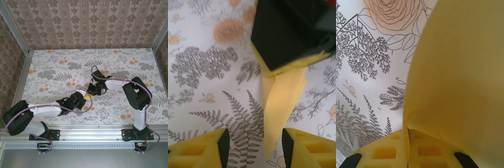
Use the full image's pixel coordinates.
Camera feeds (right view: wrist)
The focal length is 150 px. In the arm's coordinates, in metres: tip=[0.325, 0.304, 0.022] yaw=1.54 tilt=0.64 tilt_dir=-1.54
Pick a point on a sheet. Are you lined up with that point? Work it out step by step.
Sheet: at (471, 66)
Going straight down, the gripper lands at: (412, 130)
Offset right in the image ~ 0.028 m
Offset up in the image ~ 0.052 m
Image right, in the arm's axes = (cos(yaw), sin(yaw)) = (cos(1.54), sin(1.54)) = (0.031, 1.000)
Image up, in the arm's axes = (-sin(yaw), cos(yaw)) = (-1.000, 0.031)
Move = offset right * image right + offset up * image up = 0.028 * (0.031, 1.000) + 0.052 * (-1.000, 0.031) = (-0.051, 0.030) m
Target = tip + move = (0.325, 0.304) + (-0.051, 0.030) = (0.274, 0.334) m
Length of the move = sqrt((-0.051)**2 + 0.030**2) = 0.059 m
Lined up (within 0.02 m)? 0.059 >= 0.02, so no
